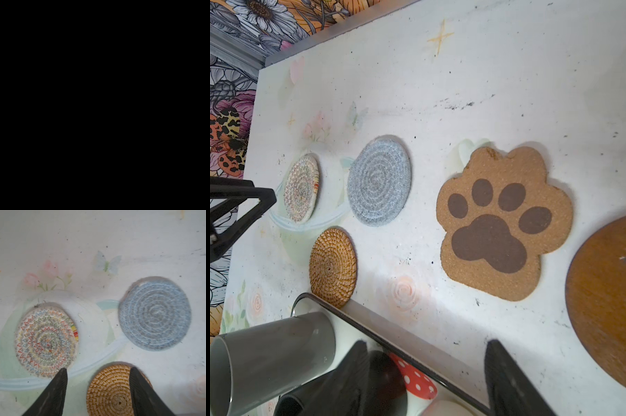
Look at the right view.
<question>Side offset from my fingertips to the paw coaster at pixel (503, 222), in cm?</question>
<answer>right: 6.9</answer>
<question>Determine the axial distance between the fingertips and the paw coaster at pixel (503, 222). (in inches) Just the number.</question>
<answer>4.5</answer>
